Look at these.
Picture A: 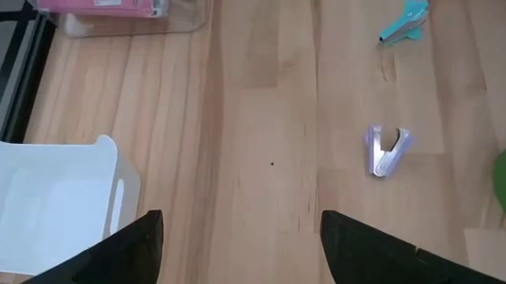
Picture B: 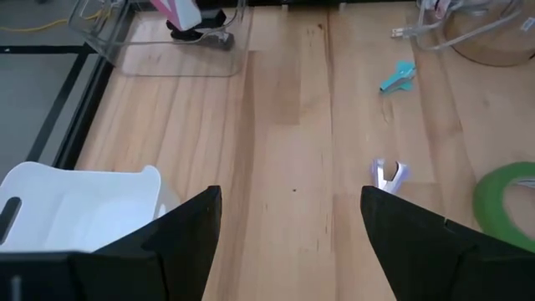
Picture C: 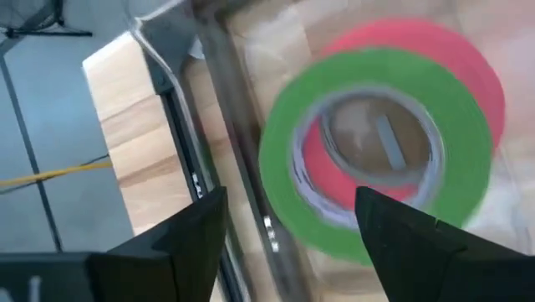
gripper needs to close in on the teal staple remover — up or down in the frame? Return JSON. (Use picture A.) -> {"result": "up"}
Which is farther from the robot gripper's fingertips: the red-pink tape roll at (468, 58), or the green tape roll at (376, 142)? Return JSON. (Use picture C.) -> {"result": "red-pink tape roll"}
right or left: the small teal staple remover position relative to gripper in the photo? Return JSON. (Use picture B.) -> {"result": "right"}
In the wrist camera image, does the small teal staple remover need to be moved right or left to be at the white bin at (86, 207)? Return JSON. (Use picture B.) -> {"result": "left"}
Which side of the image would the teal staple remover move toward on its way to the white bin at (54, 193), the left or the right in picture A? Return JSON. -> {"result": "left"}
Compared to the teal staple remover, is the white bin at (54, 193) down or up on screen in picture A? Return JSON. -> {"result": "down"}
